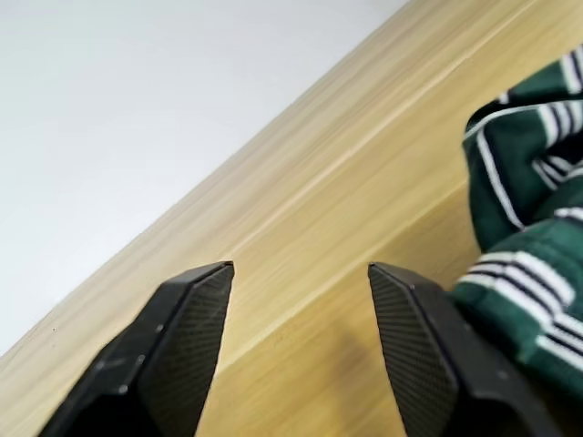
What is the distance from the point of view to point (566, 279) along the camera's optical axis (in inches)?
2.52

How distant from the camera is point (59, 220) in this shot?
17.87 inches

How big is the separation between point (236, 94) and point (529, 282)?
501mm

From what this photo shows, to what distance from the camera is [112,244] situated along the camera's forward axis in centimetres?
50.2

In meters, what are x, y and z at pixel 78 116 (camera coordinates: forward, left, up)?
(0.408, 0.320, 0.177)

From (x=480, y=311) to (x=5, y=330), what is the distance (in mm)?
740

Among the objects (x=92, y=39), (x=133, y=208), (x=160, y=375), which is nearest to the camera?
(x=160, y=375)

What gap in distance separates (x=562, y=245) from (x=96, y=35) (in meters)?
0.540

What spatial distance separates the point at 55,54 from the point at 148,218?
26.3 centimetres

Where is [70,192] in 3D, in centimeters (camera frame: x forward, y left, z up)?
(44.2, 35.9, 6.9)

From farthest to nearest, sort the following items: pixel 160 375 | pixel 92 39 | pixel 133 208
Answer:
pixel 133 208, pixel 92 39, pixel 160 375

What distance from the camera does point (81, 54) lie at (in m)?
0.381

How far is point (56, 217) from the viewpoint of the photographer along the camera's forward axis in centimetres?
44.9

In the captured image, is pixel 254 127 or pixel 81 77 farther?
pixel 254 127

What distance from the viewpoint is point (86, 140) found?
423 millimetres

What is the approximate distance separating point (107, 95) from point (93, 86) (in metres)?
0.020

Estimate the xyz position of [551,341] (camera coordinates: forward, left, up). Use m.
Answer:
(0.063, -0.060, -0.025)

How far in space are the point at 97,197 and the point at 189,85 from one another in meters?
0.238

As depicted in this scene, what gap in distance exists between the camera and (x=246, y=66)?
458 mm

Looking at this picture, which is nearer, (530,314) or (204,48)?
(530,314)

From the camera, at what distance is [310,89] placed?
1.651 ft

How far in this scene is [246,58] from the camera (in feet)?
1.486
